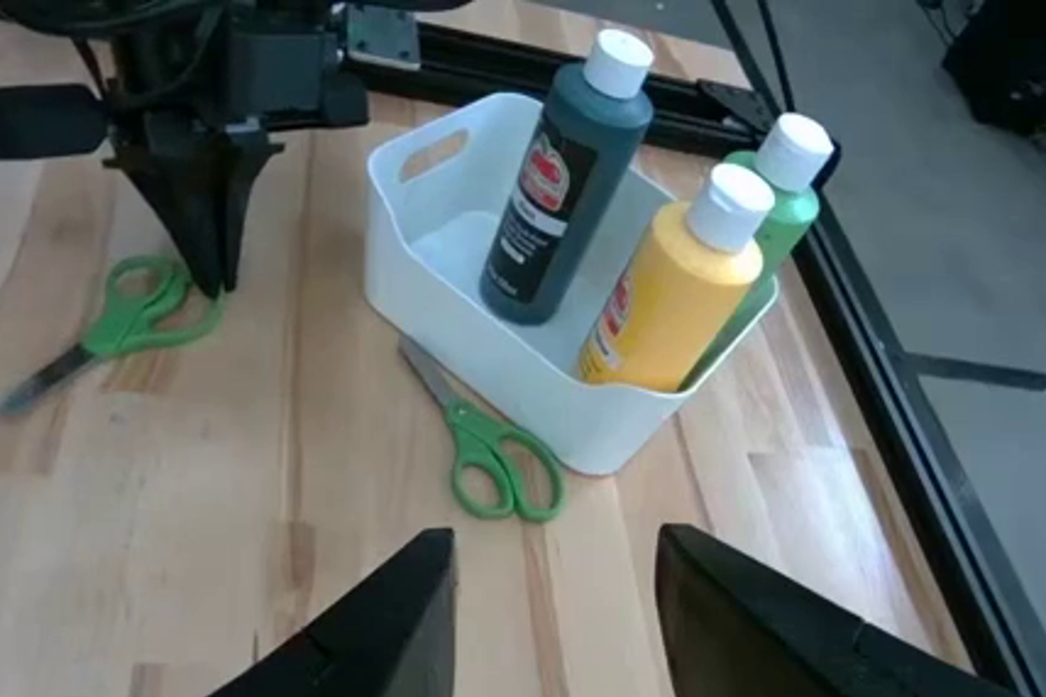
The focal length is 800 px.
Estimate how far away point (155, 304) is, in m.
0.40
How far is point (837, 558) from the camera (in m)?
0.43
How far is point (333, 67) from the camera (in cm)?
35.3
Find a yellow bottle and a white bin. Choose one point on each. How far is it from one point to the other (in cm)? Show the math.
Yellow bottle: pixel (692, 267), depth ≈ 30.8 cm
White bin: pixel (595, 424), depth ≈ 38.0 cm
Gap across the image ≈ 6.6 cm
Depth gap = 38.0 − 30.8 = 7.2 cm
Total distance = √(gap across the image² + depth gap²) = √(6.6² + 7.2²) = 9.8 cm
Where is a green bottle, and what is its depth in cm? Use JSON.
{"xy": [790, 157], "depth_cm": 34.2}
